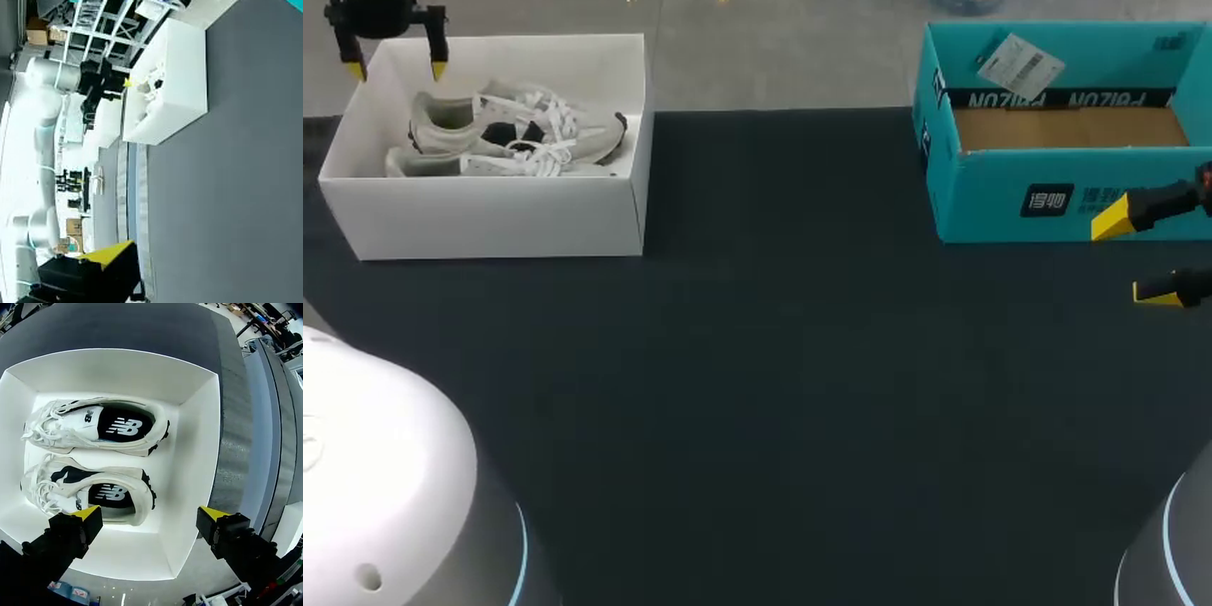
### Looking at this photo, what's the depth of point (222, 29)? (in cm) Just the number.
67.9

### I'm trying to figure out if point (213, 50) or point (301, 7) is closer to the camera. Which?
point (301, 7)

### Give me the depth of point (219, 118). (in cm) Just the number.
63.6

### Which is the closer of the two, point (272, 28) or point (100, 33)?
point (272, 28)

### distance from camera to point (50, 88)? (in cm) Just the number.
78.0

### Report the point-to-point distance between point (213, 50) and point (50, 88). (in cm) Just the number.
53.4

